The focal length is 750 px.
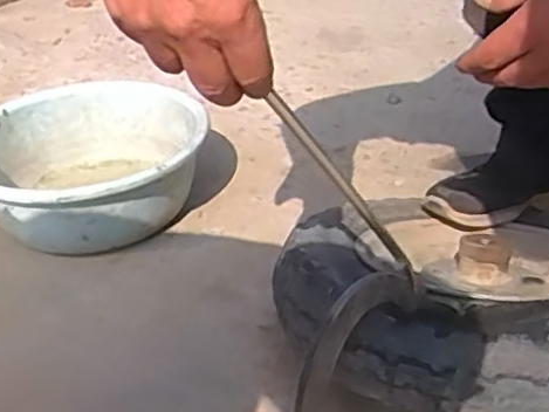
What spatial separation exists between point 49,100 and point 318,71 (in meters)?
0.535

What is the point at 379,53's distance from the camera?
1.611m

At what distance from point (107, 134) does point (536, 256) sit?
0.712m

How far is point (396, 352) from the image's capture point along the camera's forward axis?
603 mm

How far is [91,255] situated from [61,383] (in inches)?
9.18

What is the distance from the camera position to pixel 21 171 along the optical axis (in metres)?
1.220

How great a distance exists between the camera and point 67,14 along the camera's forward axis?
2.010 meters

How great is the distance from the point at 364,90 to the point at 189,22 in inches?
41.08

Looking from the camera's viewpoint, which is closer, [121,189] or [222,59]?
[222,59]

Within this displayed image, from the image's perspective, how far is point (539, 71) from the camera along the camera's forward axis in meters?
0.531

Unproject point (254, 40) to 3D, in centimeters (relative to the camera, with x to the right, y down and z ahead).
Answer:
(-1.1, -9.1, 41.3)

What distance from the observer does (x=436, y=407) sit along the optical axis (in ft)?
1.963

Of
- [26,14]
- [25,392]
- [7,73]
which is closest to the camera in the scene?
[25,392]

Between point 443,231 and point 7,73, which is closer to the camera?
point 443,231

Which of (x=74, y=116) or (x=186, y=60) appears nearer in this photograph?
(x=186, y=60)

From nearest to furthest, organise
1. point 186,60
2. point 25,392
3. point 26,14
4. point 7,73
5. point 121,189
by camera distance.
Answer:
1. point 186,60
2. point 25,392
3. point 121,189
4. point 7,73
5. point 26,14

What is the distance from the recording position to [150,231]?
1.051 meters

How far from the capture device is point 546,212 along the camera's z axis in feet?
2.973

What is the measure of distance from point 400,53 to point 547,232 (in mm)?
817

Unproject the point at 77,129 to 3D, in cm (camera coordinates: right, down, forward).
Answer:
(-32.4, -12.6, 123.1)

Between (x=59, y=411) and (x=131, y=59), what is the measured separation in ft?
3.473

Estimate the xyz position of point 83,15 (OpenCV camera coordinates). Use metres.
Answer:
(-0.508, -0.507, 1.992)

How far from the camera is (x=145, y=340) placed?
0.899 m
